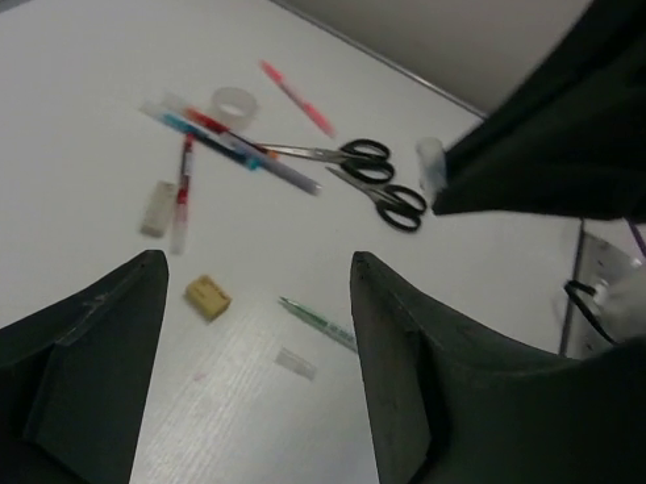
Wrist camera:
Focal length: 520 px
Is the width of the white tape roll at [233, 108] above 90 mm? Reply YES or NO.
NO
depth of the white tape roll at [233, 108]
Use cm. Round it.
roughly 58 cm
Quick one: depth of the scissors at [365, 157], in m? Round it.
roughly 0.58 m
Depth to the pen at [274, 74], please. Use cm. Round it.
roughly 64 cm
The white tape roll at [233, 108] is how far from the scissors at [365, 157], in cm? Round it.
roughly 16 cm
